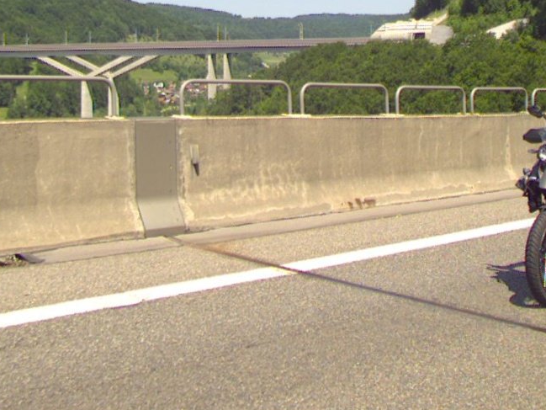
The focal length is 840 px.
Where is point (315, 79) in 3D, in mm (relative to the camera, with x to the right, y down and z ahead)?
(529, -1506, 10396)

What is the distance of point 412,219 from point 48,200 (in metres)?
4.15

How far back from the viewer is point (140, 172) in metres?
8.59

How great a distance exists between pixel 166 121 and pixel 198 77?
682 millimetres

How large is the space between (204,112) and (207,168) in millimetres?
591

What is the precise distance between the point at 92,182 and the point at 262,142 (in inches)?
89.5

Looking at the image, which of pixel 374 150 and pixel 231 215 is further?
pixel 374 150

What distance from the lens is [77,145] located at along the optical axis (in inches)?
319

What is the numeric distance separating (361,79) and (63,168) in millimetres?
4503

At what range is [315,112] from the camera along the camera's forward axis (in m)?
10.3

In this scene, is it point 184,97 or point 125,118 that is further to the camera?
point 184,97

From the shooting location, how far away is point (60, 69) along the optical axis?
7.84 m

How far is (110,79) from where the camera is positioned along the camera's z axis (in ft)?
27.6

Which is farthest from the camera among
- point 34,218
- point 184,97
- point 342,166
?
point 342,166

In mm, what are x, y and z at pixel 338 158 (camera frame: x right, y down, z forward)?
(821, -566, 10600)

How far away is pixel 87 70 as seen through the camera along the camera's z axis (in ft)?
26.8

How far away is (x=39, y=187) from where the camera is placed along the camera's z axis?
784 centimetres

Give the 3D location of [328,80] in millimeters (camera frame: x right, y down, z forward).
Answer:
(709, -1526, 10589)

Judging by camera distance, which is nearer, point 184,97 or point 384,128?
point 184,97

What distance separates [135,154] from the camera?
8533 millimetres

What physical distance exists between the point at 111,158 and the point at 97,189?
334mm

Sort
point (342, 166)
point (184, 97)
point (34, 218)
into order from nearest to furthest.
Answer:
point (34, 218) → point (184, 97) → point (342, 166)

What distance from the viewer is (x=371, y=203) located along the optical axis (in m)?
10.8
